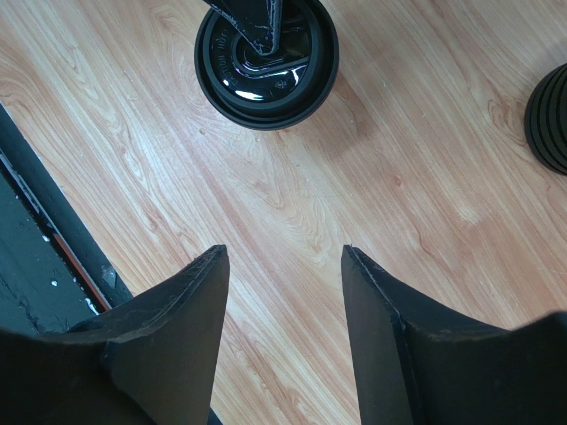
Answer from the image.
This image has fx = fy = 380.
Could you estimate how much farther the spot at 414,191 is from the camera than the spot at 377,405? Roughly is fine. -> By about 0.23 m.
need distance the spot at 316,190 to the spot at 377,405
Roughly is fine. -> It's about 0.25 m.
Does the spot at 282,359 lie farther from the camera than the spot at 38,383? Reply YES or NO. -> YES
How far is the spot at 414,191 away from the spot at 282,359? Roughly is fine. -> Just about 0.19 m.
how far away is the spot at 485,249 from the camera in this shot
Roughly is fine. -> The spot at 485,249 sits about 0.32 m away.
